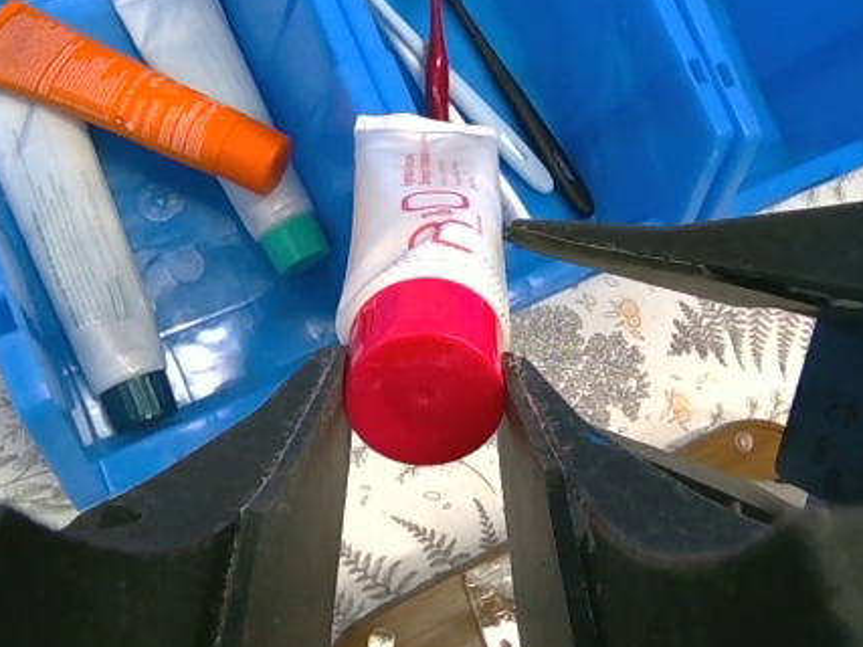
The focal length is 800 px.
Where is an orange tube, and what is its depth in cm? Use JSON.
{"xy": [25, 49], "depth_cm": 33.9}
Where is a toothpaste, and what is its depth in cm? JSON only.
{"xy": [423, 322], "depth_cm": 12.5}
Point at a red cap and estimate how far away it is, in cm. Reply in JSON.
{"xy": [423, 377], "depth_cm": 12.5}
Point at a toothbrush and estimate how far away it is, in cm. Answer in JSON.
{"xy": [477, 106], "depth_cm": 41.8}
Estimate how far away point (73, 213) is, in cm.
33.5
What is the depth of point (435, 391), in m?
0.126
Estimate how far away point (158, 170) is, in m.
0.370
